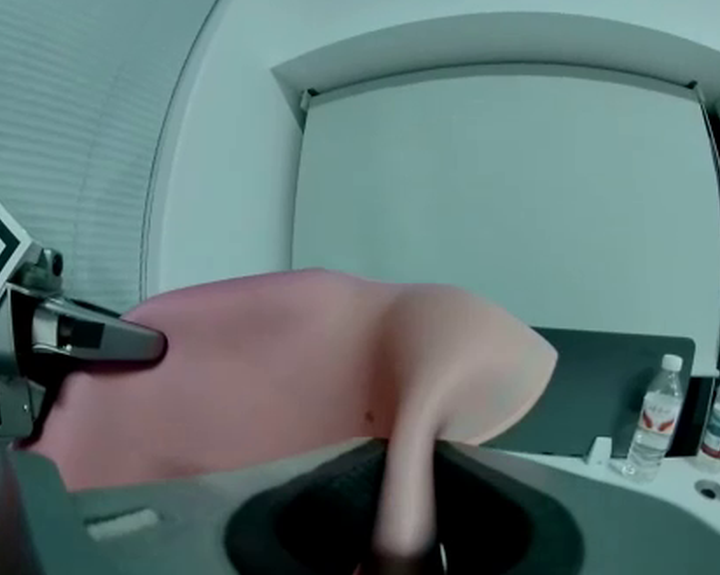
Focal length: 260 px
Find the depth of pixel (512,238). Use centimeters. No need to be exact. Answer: Somewhere near 57cm.
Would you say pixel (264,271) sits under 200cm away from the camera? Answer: Yes.
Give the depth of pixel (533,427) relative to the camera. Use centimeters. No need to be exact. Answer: The camera is 38cm from pixel (533,427).
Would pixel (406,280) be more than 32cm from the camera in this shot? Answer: Yes.
